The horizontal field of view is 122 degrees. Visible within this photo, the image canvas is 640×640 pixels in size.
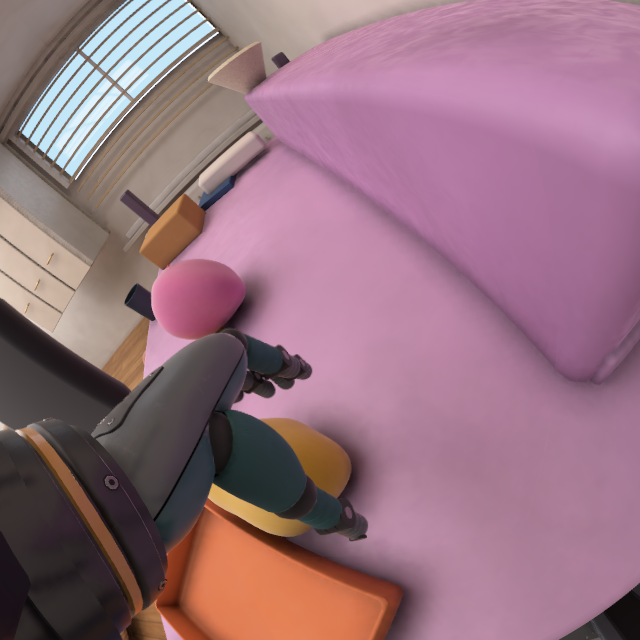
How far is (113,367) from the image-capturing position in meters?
3.171

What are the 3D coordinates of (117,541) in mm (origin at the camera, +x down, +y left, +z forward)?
(46, 42, 41)

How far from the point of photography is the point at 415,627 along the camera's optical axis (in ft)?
0.523

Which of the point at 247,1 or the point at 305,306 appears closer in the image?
the point at 305,306

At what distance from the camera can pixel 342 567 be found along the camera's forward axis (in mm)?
220

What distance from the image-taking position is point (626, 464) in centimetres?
13.6

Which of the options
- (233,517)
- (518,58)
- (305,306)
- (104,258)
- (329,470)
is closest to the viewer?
(518,58)

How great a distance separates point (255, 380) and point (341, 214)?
401 millimetres

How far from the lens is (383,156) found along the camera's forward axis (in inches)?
11.06

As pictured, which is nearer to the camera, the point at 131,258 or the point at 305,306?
the point at 305,306

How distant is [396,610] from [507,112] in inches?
14.35

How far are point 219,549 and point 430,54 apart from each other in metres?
0.554

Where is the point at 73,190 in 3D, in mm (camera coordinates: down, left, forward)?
(-1253, 2385, 2039)

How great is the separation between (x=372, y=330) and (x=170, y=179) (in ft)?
9.404

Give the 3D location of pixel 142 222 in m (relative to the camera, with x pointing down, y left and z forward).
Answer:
(-0.932, 1.697, 2.437)

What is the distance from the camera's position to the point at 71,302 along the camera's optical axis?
8.972ft

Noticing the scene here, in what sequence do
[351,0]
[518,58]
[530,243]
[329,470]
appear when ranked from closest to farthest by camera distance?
[518,58], [530,243], [329,470], [351,0]

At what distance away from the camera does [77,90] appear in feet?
4.584

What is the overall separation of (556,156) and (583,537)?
0.274 m

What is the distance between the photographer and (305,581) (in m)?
0.232

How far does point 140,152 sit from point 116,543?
2.923m

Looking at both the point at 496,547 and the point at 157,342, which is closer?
the point at 496,547

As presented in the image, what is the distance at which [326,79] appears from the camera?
10.27 inches
